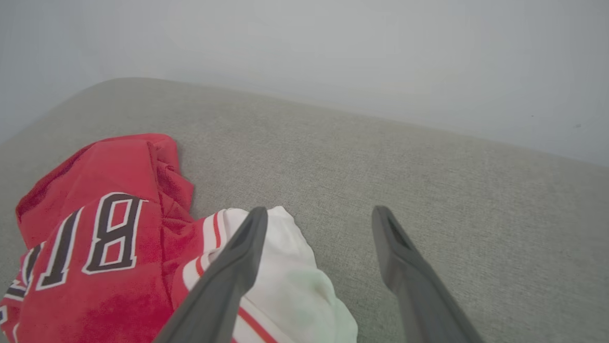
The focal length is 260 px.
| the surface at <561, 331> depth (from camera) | 6.5in |
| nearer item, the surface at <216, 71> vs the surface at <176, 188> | the surface at <176, 188> |
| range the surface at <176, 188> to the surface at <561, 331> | 13.2in |
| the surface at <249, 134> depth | 13.6in |
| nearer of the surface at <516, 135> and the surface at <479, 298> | the surface at <479, 298> |
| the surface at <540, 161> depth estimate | 10.9in |
